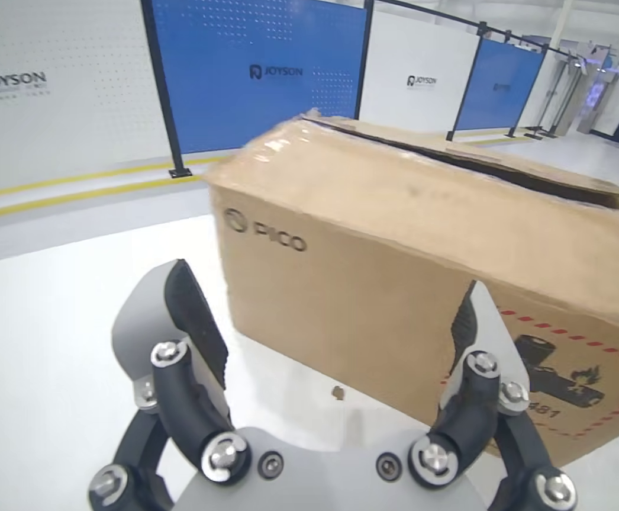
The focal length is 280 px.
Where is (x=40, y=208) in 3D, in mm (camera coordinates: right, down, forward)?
(-1519, -268, 1617)

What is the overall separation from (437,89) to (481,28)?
0.682 m

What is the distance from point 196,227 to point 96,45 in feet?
5.754

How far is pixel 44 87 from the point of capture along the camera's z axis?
4.845 feet

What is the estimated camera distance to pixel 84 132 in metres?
1.675

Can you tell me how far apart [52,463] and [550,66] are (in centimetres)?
534.8

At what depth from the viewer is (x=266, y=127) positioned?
2.156 metres

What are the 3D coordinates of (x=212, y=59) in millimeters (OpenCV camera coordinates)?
(-596, -1201, 1770)

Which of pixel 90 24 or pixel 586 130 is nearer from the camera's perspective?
pixel 90 24

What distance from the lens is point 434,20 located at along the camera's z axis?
7.499ft

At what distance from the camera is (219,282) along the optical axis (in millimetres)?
352

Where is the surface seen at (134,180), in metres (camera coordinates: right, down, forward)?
(-1.121, -0.482, 1.865)

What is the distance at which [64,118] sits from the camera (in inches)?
62.75

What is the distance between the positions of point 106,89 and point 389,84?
2.076 metres

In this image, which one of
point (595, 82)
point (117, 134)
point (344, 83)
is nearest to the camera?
point (117, 134)

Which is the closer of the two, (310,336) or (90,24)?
(310,336)

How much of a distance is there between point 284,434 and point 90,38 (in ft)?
6.836

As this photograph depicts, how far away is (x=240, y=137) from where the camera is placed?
6.907ft

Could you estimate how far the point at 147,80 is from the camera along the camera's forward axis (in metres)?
1.678

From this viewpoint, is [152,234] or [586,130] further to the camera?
[586,130]

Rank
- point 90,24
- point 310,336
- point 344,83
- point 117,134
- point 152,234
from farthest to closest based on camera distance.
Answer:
1. point 344,83
2. point 117,134
3. point 90,24
4. point 152,234
5. point 310,336

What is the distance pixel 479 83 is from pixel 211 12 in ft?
9.039

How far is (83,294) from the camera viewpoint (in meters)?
0.328
